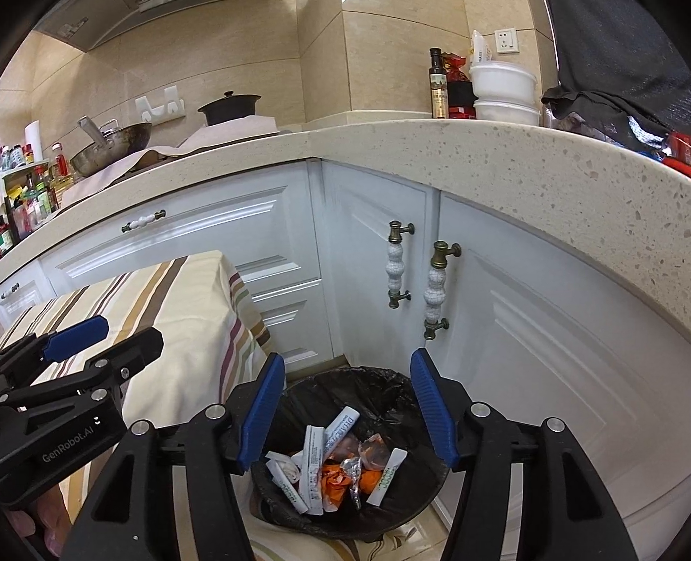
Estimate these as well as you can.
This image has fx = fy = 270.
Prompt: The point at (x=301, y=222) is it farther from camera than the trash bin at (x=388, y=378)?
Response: Yes.

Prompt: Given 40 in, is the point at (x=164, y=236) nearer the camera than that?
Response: Yes.

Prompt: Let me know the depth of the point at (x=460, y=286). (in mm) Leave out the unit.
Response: 262

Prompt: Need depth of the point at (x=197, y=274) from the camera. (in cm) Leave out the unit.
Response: 38.1

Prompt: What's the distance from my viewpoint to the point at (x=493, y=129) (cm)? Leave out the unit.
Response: 13.4

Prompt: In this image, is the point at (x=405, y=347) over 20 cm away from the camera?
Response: Yes.

